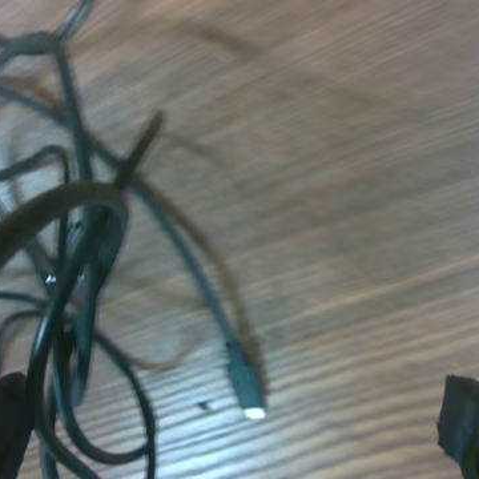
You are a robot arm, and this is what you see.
> From the fingertips, how far forward (along the gripper axis) is the small plug at pixel <242, 371>, in cm? A rough figure will do.
The along-axis distance from the fingertips to the small plug at pixel <242, 371> works out to 7 cm.
